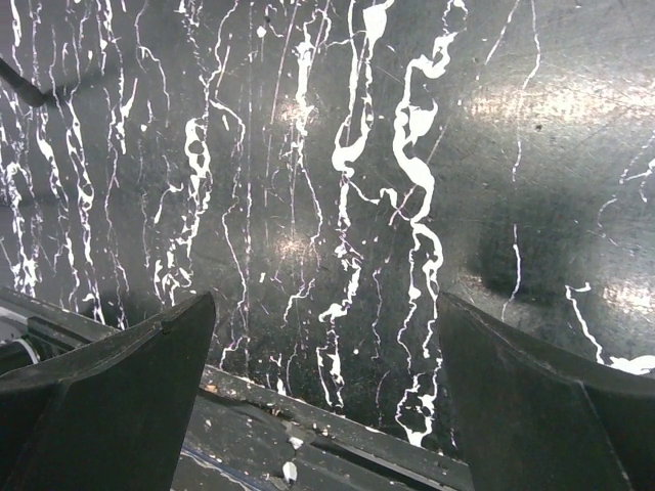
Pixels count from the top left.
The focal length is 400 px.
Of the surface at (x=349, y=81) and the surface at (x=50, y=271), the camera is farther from the surface at (x=50, y=271).
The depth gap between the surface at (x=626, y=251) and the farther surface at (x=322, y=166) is 2.8 inches.
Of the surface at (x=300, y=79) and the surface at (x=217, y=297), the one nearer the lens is the surface at (x=300, y=79).
